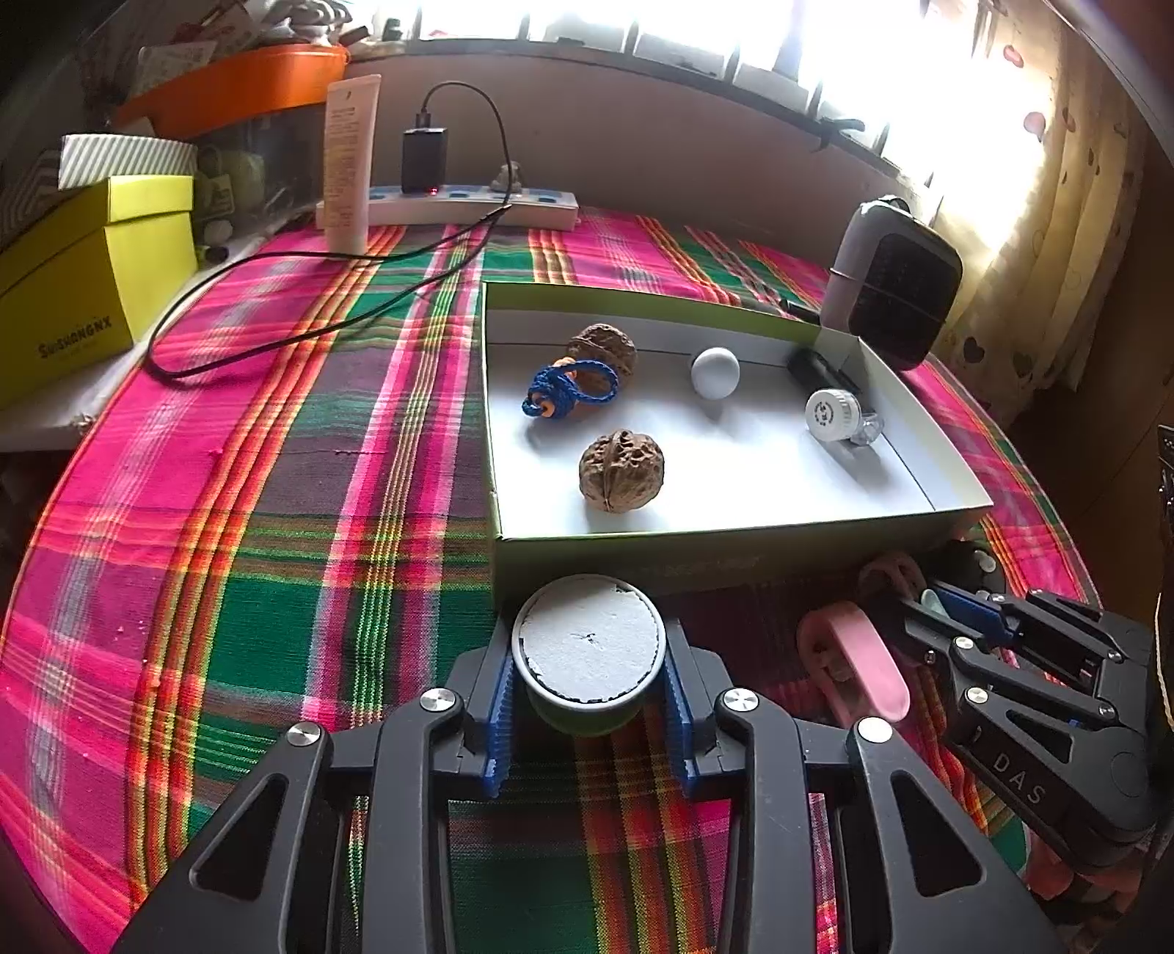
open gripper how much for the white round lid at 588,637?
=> 33 millimetres
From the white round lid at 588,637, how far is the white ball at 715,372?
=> 153 millimetres
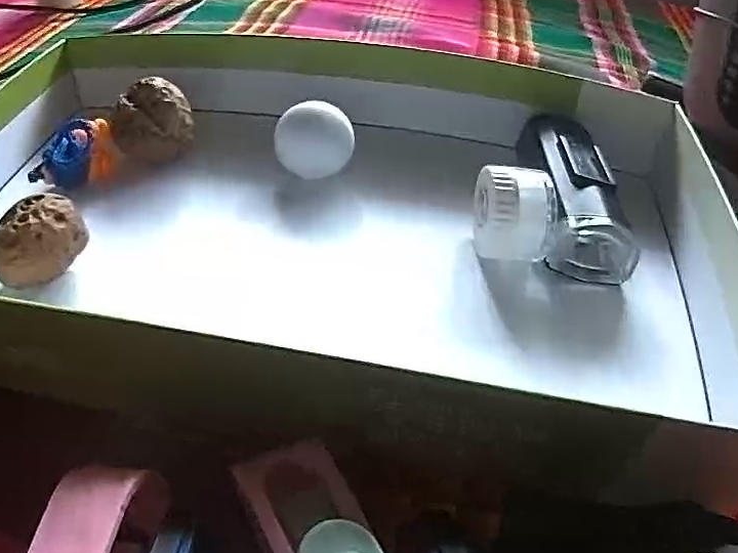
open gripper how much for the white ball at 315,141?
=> 26 millimetres
